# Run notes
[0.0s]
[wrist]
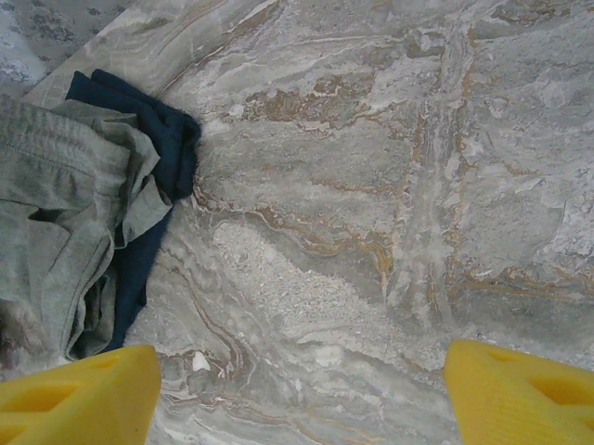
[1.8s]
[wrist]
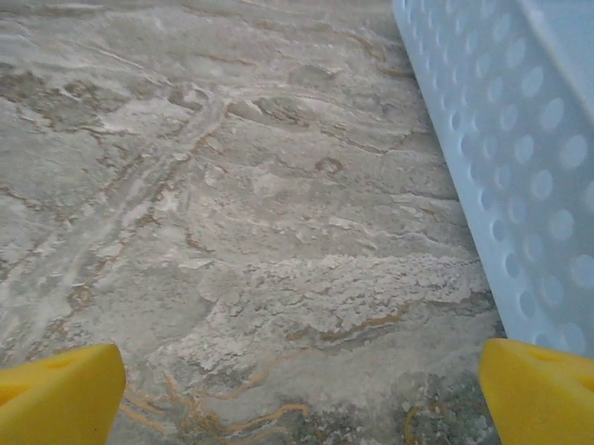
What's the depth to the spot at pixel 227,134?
about 212 mm
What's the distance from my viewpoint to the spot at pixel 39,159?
about 206 mm
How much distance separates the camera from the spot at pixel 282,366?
about 144 mm
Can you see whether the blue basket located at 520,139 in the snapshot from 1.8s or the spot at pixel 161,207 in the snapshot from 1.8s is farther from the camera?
the spot at pixel 161,207 in the snapshot from 1.8s
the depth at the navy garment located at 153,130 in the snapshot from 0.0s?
about 340 mm
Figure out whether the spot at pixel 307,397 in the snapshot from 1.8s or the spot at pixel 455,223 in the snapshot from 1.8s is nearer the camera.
the spot at pixel 307,397 in the snapshot from 1.8s
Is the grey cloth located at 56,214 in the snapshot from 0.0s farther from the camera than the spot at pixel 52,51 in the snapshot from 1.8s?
yes
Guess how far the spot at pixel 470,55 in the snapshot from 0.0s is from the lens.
about 235 mm
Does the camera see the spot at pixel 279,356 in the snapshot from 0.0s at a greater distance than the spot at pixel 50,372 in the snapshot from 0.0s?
yes
